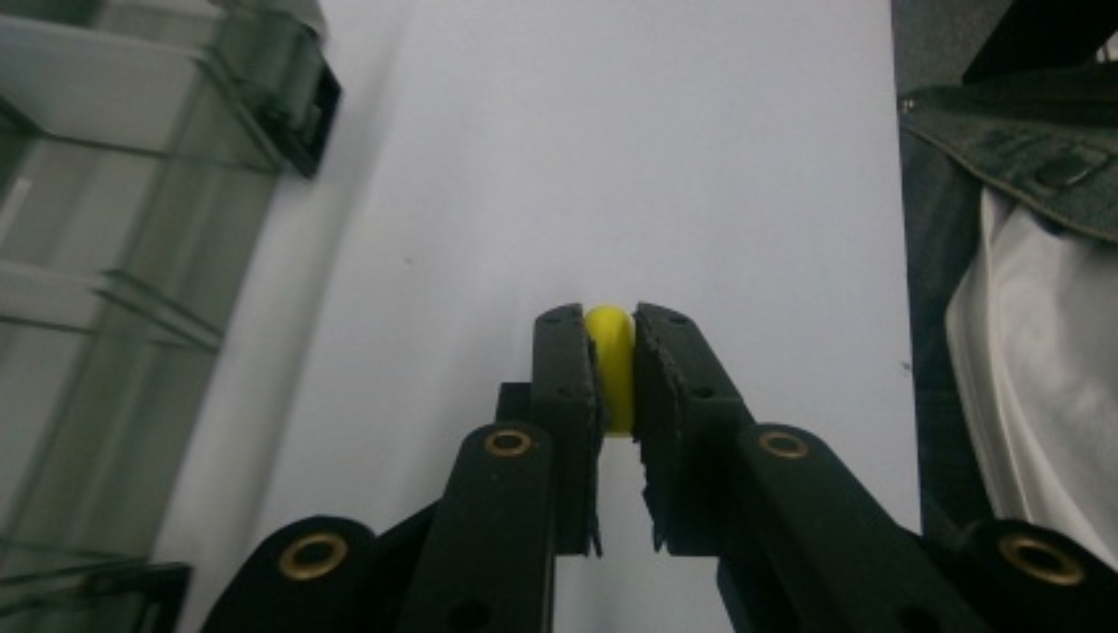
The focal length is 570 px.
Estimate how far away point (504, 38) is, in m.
0.17
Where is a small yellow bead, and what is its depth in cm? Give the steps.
Position in the image: (607, 362)
Opposite edges: (609, 307), (609, 436)
Apparent span = 436 − 307 = 129 px
Actual span ≈ 2.1 cm
Distance from the camera = focal length × actual span ÷ apparent span = 570 × 2.1 ÷ 129 = 9.3 cm
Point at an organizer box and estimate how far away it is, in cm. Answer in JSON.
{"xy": [119, 278], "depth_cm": 9.8}
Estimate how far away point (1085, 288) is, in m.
0.24
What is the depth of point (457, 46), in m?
0.17
